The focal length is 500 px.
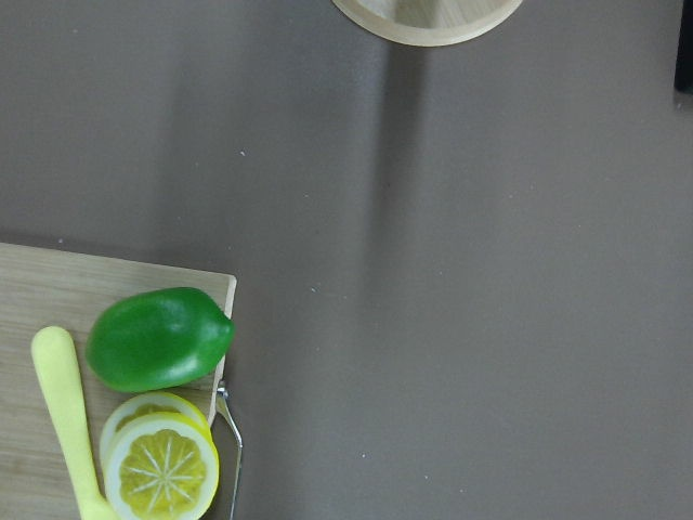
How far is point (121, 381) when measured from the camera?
0.776 ft

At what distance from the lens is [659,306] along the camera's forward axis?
0.31 meters

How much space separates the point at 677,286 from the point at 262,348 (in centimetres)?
25.6

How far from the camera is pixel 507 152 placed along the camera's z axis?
30.6 centimetres

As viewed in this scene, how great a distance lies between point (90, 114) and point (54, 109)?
2.1 cm

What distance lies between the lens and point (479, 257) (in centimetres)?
30.3

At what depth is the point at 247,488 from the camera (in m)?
0.29

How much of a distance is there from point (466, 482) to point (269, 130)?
24.0 centimetres

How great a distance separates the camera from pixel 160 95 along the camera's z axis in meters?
0.30

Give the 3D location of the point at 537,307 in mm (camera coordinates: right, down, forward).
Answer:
(115, 29, 303)

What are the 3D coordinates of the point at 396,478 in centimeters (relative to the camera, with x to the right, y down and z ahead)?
(2.9, 13.0, 29.5)

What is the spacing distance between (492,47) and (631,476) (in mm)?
275

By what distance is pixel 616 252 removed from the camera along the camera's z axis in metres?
0.31

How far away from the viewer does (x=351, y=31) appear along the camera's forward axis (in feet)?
1.00

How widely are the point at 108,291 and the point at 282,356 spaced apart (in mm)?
103

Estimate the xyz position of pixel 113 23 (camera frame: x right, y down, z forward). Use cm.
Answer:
(-14.0, -14.1, 29.9)

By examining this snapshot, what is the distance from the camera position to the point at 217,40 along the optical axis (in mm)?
301

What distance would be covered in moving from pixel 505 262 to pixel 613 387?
100 mm
